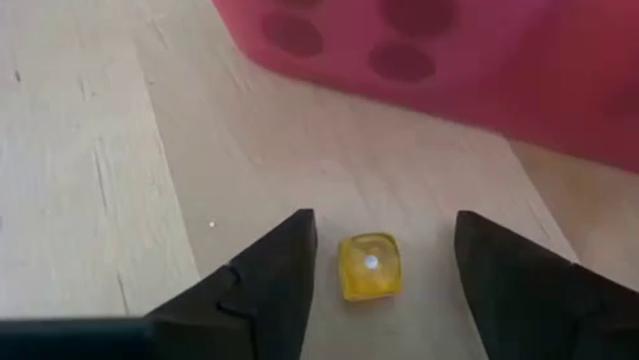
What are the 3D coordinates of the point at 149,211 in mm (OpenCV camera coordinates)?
(-45, 8, 116)

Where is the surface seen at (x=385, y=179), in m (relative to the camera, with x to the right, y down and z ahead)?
(0.019, 0.000, 0.119)

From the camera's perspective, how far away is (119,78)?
0.429ft

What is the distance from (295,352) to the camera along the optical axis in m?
0.088

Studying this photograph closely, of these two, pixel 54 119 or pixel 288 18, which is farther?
pixel 54 119

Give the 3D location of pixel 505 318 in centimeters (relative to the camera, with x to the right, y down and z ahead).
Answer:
(3.5, 2.6, 7.9)

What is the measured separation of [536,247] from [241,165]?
78 mm

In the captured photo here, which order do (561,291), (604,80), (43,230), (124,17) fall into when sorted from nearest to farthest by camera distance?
1. (561,291)
2. (604,80)
3. (43,230)
4. (124,17)

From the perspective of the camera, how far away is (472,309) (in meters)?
0.095

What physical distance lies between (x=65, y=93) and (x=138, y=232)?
1.99 inches

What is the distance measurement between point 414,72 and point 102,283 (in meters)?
0.095

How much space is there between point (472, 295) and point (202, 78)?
0.320 ft

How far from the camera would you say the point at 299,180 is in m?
0.119

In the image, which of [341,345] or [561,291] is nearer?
[561,291]

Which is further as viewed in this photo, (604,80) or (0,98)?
(0,98)

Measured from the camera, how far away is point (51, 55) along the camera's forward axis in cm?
13.4

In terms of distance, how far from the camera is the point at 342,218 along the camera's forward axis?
0.377ft

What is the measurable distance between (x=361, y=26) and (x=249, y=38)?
0.036 meters

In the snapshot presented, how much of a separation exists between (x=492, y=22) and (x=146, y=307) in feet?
0.339

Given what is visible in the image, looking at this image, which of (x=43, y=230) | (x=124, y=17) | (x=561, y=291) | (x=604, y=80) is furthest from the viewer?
(x=124, y=17)

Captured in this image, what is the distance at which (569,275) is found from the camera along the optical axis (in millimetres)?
68

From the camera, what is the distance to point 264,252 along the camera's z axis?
0.082 m

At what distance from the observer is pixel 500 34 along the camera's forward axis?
8.7cm
